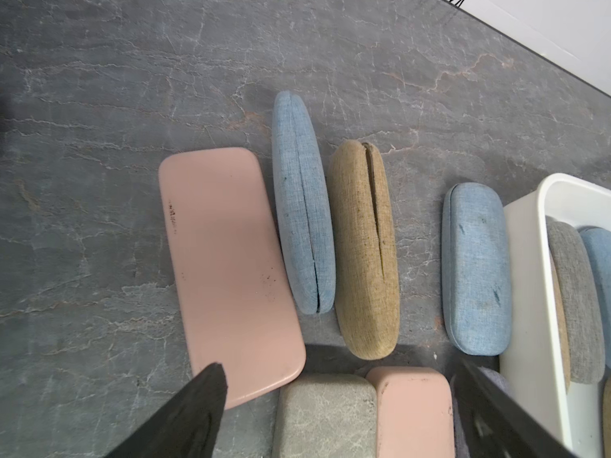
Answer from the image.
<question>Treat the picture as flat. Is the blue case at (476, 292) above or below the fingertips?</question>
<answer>The blue case at (476, 292) appears above the fingertips in the picture.</answer>
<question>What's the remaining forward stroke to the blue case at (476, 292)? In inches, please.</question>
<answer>About 5.3 in, forward only.</answer>
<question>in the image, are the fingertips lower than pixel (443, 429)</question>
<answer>No.</answer>
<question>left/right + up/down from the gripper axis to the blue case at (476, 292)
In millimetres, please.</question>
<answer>Aligning the claw with the blue case at (476, 292) in the tool frame takes 126 mm to the right and 81 mm down.</answer>
